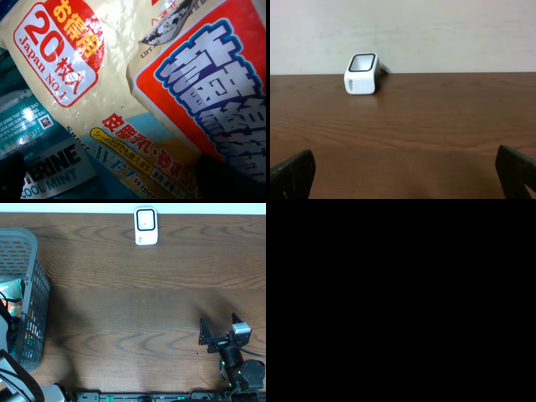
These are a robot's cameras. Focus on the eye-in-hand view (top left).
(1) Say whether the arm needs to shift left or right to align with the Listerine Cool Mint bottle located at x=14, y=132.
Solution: left
